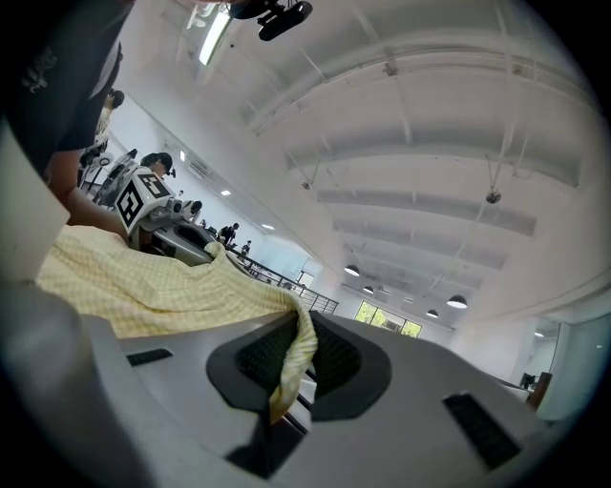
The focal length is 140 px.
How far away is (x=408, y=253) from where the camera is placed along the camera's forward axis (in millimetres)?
4253

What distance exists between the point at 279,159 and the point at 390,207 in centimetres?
312.5

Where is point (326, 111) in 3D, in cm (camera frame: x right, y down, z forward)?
(36.9, -222.7, 194.6)

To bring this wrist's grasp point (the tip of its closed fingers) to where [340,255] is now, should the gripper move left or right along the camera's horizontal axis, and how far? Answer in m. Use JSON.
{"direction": "right", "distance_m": 1.684}

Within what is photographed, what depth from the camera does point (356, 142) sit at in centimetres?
228.4

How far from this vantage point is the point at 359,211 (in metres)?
4.207

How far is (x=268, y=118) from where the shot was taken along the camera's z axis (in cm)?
232.5

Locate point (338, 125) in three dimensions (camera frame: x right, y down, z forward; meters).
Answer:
(0.589, -2.067, 2.122)

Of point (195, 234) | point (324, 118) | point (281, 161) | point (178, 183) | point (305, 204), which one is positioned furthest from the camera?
point (178, 183)

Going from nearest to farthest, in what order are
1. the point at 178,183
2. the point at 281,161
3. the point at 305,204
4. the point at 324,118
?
1. the point at 324,118
2. the point at 281,161
3. the point at 305,204
4. the point at 178,183

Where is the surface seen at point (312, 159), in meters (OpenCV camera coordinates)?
(0.174, -1.948, 3.159)

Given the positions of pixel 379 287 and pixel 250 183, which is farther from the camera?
pixel 379 287

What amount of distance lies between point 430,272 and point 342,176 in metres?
4.363

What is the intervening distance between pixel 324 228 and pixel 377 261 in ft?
8.965

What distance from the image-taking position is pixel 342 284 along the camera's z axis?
7568 mm

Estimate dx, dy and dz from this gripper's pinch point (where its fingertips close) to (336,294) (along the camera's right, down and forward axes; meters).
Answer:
(1.676, 2.840, 7.239)

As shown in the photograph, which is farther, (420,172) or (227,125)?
(227,125)

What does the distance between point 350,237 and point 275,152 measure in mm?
4068

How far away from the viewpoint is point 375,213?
3852 millimetres

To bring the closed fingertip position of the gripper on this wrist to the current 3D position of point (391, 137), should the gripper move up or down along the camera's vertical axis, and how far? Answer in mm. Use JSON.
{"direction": "up", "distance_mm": 1740}

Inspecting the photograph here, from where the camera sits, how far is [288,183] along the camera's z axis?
3.968 metres

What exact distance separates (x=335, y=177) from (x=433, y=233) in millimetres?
3045

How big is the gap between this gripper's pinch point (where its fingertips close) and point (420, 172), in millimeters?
3234

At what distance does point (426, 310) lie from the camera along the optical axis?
4.875m

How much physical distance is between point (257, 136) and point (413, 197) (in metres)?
3.949

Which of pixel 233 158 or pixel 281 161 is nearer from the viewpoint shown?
pixel 233 158

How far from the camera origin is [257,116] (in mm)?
2377
